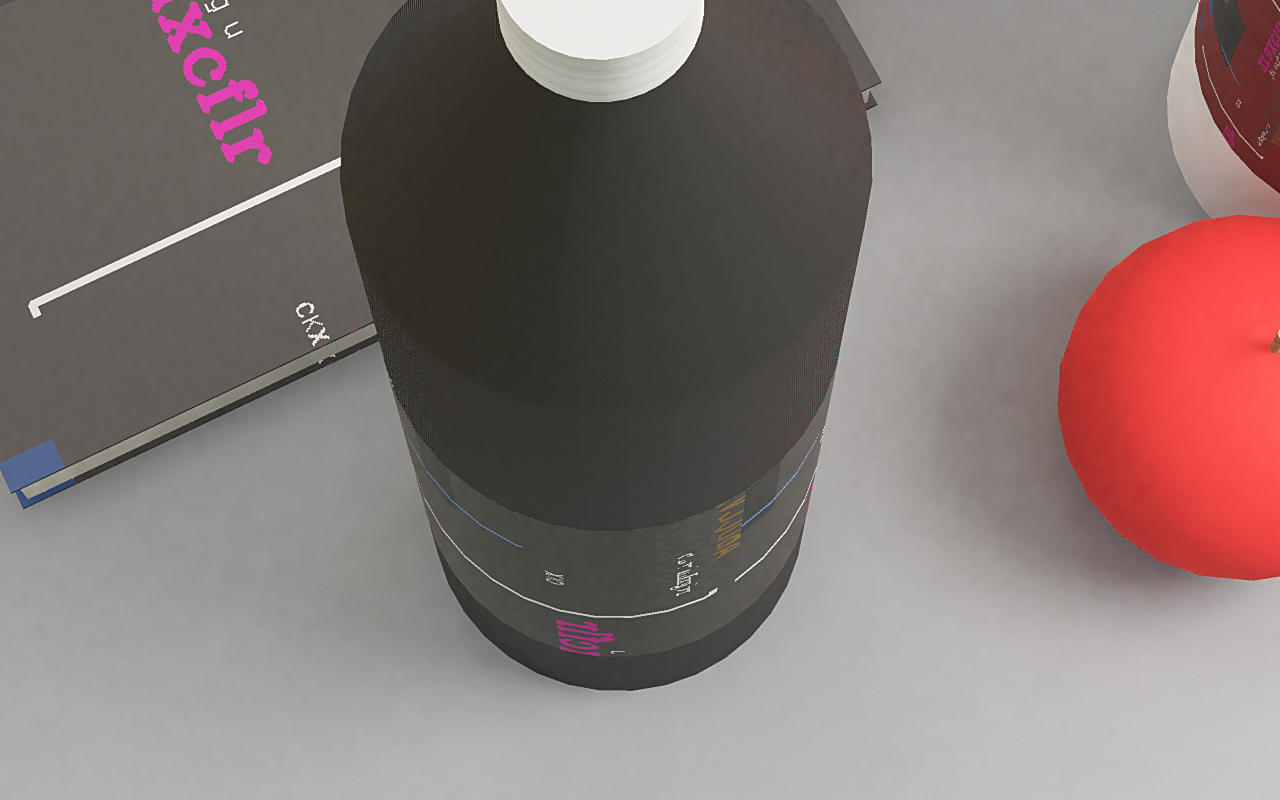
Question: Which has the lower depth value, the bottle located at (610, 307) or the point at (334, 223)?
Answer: The bottle located at (610, 307)

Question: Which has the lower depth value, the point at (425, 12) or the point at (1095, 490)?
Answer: The point at (425, 12)

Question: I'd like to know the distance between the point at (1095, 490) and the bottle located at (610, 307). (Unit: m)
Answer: 0.239 m

